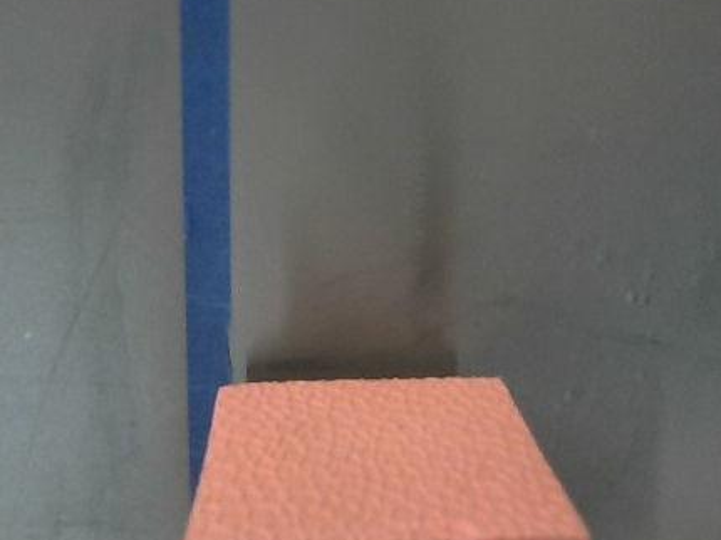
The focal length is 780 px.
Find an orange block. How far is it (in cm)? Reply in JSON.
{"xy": [388, 525], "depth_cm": 11.9}
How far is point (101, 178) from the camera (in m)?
0.164
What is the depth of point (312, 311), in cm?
17.1
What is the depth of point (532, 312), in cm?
17.1
